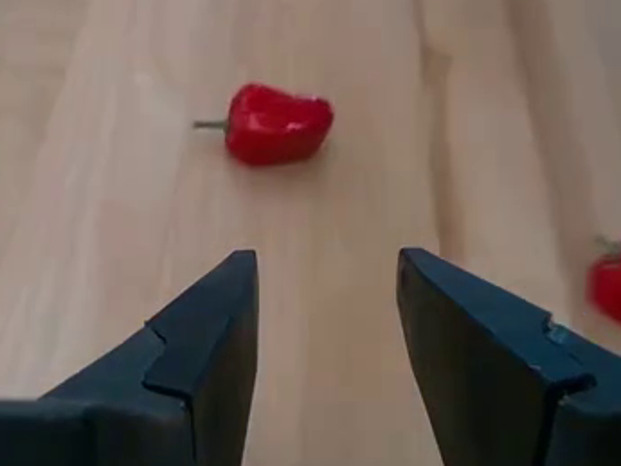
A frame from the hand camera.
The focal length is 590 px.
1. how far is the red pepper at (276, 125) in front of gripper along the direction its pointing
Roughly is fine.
9 cm
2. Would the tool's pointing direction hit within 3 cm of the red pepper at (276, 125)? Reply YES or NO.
YES
